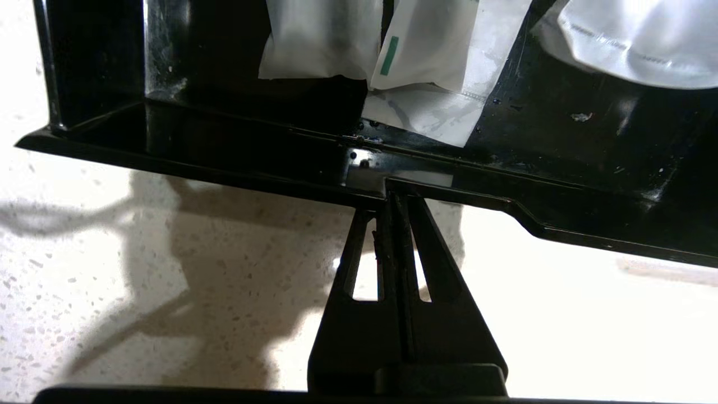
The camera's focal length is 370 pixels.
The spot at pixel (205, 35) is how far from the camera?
Approximately 12.4 cm.

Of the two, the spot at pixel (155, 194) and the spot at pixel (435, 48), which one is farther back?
The spot at pixel (155, 194).

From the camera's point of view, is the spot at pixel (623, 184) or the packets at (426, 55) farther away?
The spot at pixel (623, 184).

